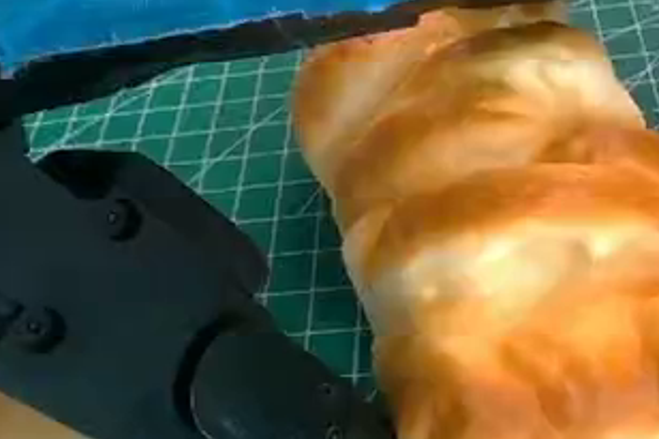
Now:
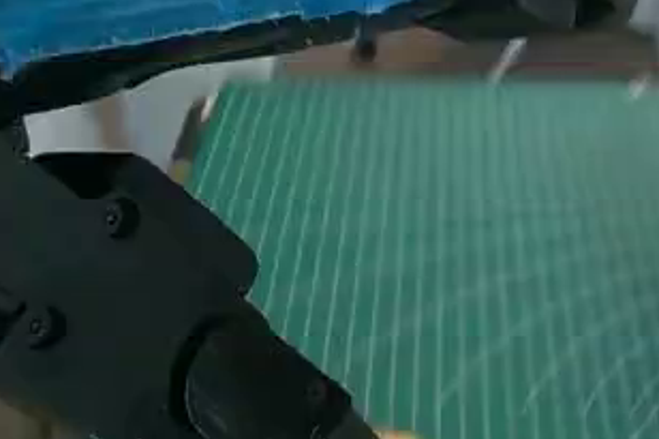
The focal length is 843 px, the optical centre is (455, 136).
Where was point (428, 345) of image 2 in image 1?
[161, 141]
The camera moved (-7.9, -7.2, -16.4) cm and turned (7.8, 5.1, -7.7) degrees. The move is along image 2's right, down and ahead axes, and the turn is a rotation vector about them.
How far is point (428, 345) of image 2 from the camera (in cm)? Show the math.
Match in image 1: (161, 141)
Lens distortion: small
Corrected for the turn = (161, 141) rotated by (-7.8, -5.1, 7.7) degrees = (66, 212)
Shift in x = 66 - 428 = -362 px
Pixels from centre = 66 - 455 = -389 px
Depth = (focal length * move right - pixels from centre * move ahead) / shift = (843 * (-7.9) - (-389) * (-16.4)) / (-362) = (-6659.7 - 6379.6) / (-362) = -13039.3 / (-362) = 36.0 cm
